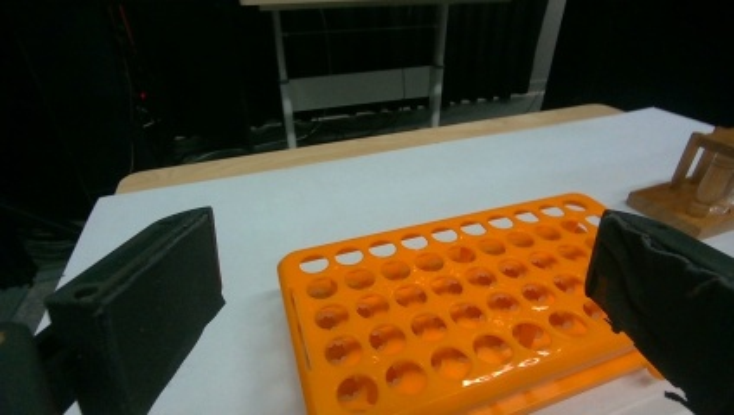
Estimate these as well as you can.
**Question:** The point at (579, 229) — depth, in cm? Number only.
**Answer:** 26.7

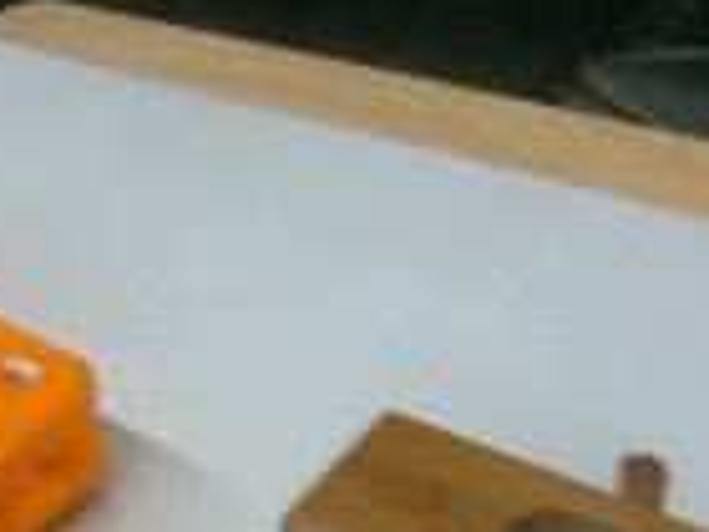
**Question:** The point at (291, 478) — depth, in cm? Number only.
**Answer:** 31.6

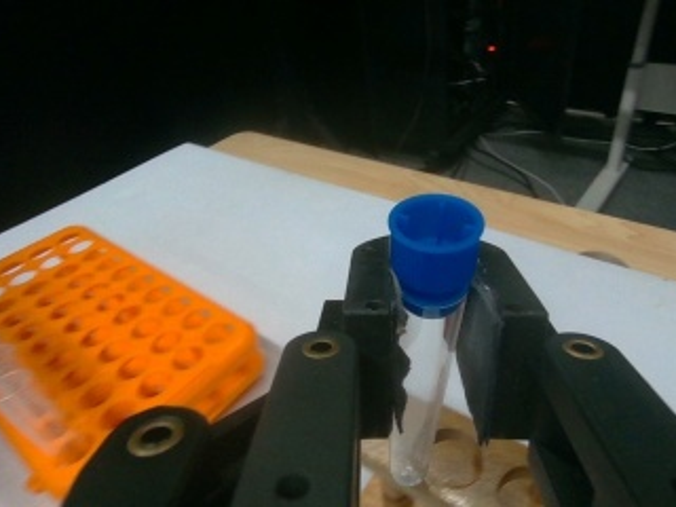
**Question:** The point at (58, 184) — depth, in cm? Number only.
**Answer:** 111.6

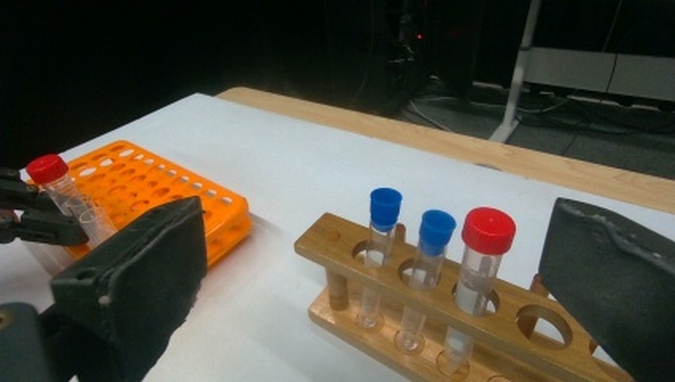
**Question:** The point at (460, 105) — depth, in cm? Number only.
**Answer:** 196.2

